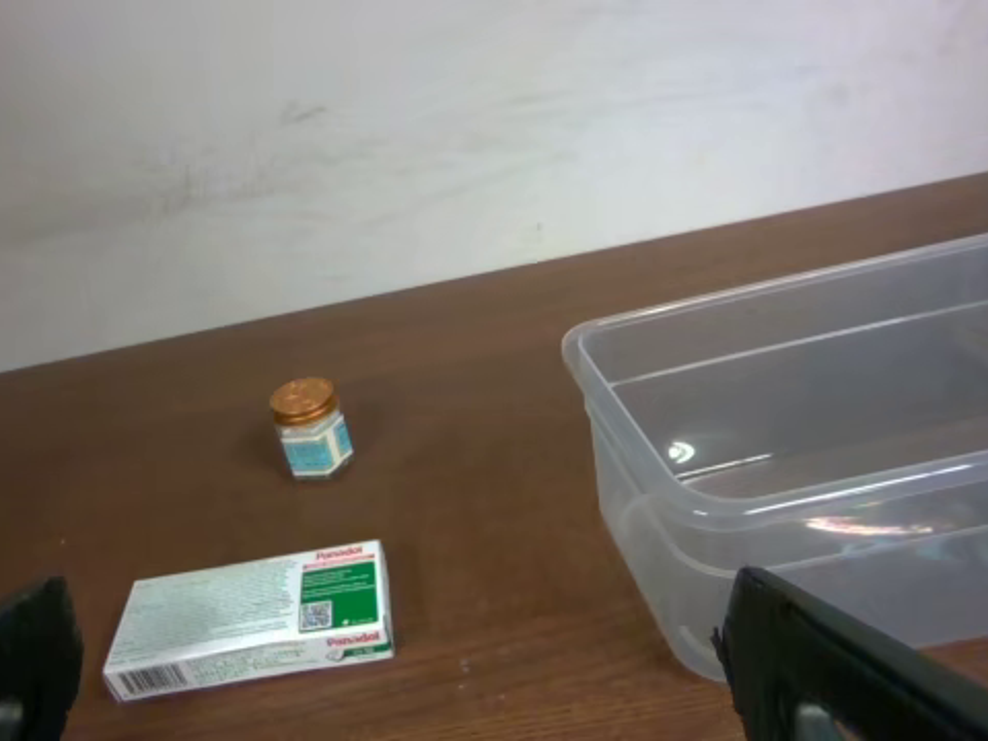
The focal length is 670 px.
the small gold-lidded jar width: 3.9cm.
the small gold-lidded jar estimated length: 5.9cm.
farther one between the container at 824,404 and the small gold-lidded jar: The small gold-lidded jar.
